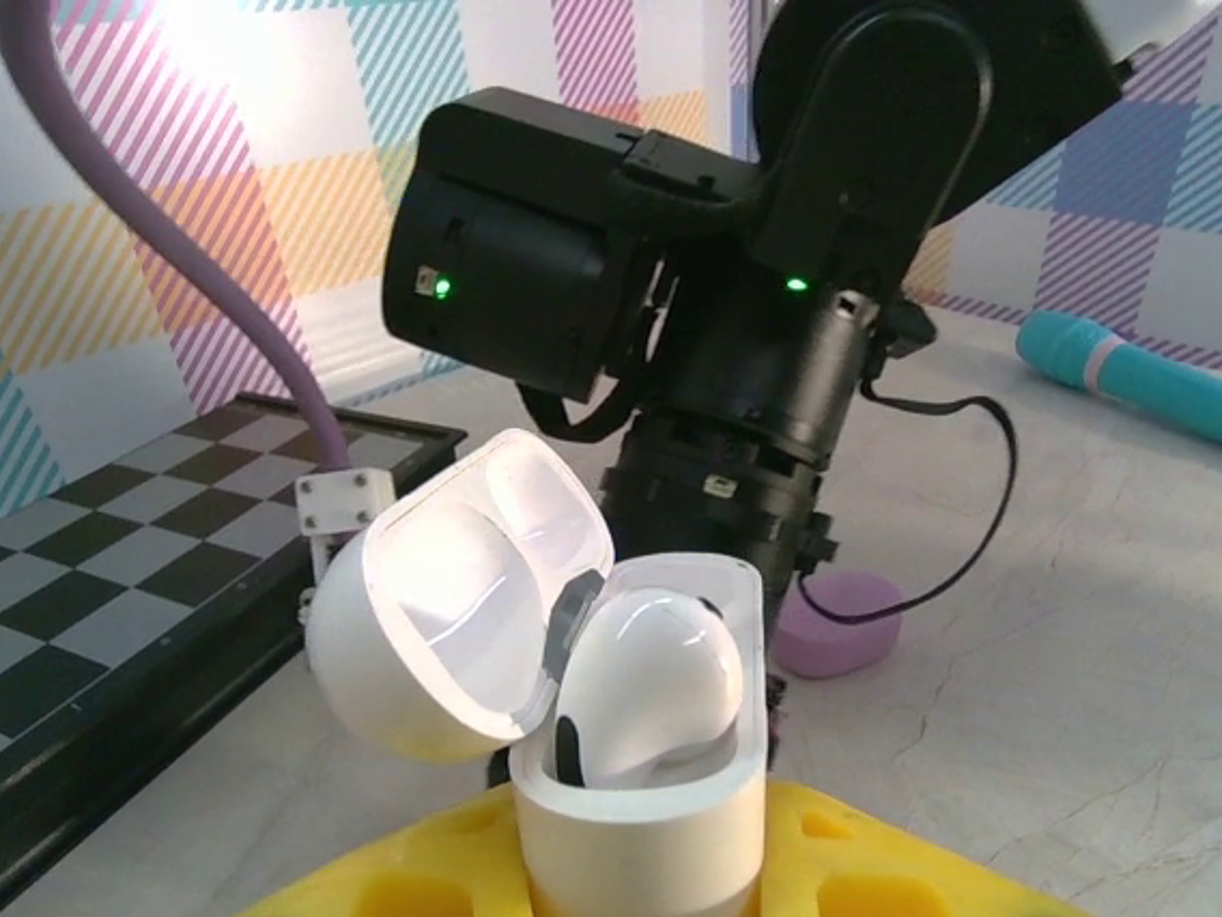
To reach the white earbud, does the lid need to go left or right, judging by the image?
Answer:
Right.
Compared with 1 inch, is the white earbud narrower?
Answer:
Yes.
